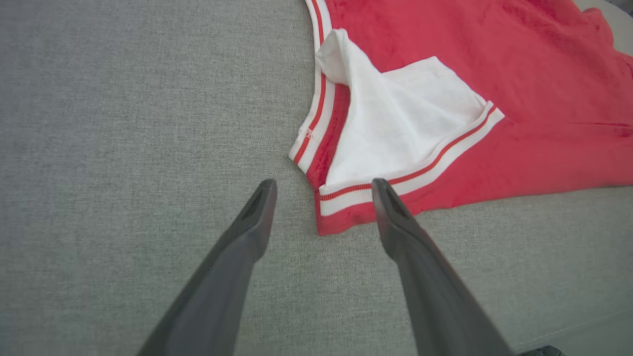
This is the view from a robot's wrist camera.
Tell me the distance from the viewpoint to the shirt at x=519, y=99.
approximately 21.0 centimeters

What is the depth value of the white sleeve at x=400, y=129?
approximately 15.4 centimeters

What depth does the camera see pixel x=292, y=190 at?
approximately 15.2 centimeters

how far is it pixel x=526, y=342 to the shirt at x=519, y=99
approximately 19.6 centimeters

For my depth test, please say which of pixel x=526, y=342 and pixel x=94, y=127 is the farther object.
pixel x=526, y=342

